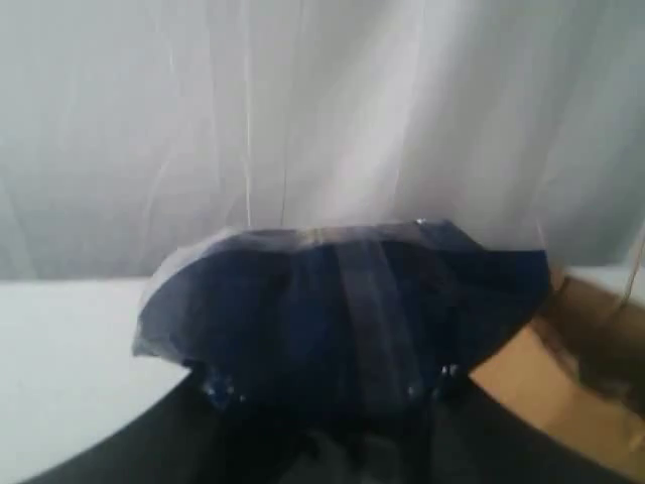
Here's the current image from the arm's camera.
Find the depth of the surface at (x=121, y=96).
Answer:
60.5 cm from the camera.
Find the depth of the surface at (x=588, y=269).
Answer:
84.3 cm from the camera.
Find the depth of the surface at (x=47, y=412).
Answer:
52.2 cm from the camera.
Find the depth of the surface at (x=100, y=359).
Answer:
57.9 cm from the camera.
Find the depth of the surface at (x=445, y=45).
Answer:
59.8 cm from the camera.
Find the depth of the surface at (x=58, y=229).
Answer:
70.4 cm from the camera.
